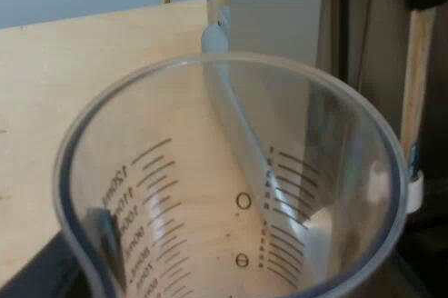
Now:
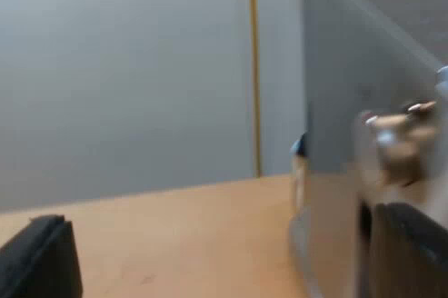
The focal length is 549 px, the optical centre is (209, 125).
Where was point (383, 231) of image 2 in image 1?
on the gripper
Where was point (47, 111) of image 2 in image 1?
out of view
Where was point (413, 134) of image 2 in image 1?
out of view
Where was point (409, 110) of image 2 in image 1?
out of view
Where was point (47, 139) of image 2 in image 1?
out of view
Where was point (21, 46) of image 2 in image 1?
out of view
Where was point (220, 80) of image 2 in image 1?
out of view
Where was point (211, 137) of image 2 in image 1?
[113, 7]
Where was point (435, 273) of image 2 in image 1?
on the gripper
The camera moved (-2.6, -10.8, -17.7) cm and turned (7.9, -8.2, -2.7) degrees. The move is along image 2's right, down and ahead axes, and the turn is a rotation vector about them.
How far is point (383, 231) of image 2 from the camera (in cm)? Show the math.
In image 1: it moves with the camera, so can't triangulate
Depth by eye ≈ 11.1 cm
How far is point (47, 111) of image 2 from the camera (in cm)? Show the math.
In image 1: out of view, so can't triangulate
Depth by eye ≈ 117.9 cm
